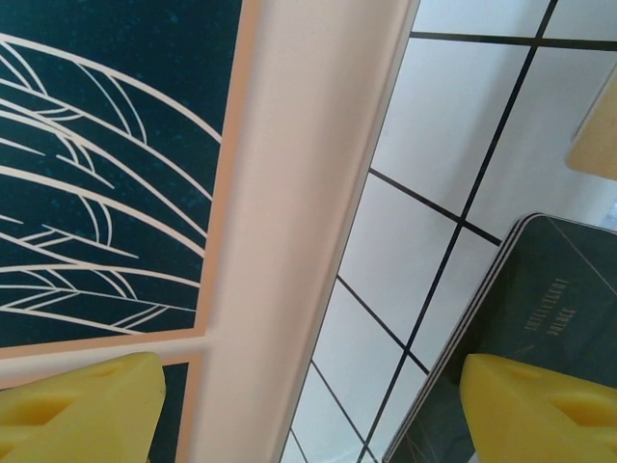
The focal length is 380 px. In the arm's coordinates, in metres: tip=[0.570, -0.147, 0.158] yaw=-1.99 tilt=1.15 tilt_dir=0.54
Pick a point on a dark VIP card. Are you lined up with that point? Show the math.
Dark VIP card: at (543, 306)
Going straight down, the gripper lands at: (606, 328)
Offset right in the picture ~ 0.035 m (as if seen from straight overhead; perspective puts the point's pixel left of the landing spot)
Offset up in the picture ~ 0.018 m
Picture right, in the arm's axes = (cos(yaw), sin(yaw)) = (cos(-1.99), sin(-1.99)) = (-0.407, -0.913)
Picture up, in the arm's axes = (-sin(yaw), cos(yaw)) = (0.913, -0.407)
Move = offset right * picture right + offset up * picture up = 0.035 * (-0.407, -0.913) + 0.018 * (0.913, -0.407) = (0.002, -0.039) m
Target = tip + move = (0.570, -0.147) + (0.002, -0.039) = (0.572, -0.186) m
Distance to move = sqrt(0.002**2 + (-0.039)**2) = 0.039 m
Lined up (within 0.02 m)? 0.039 >= 0.02, so no
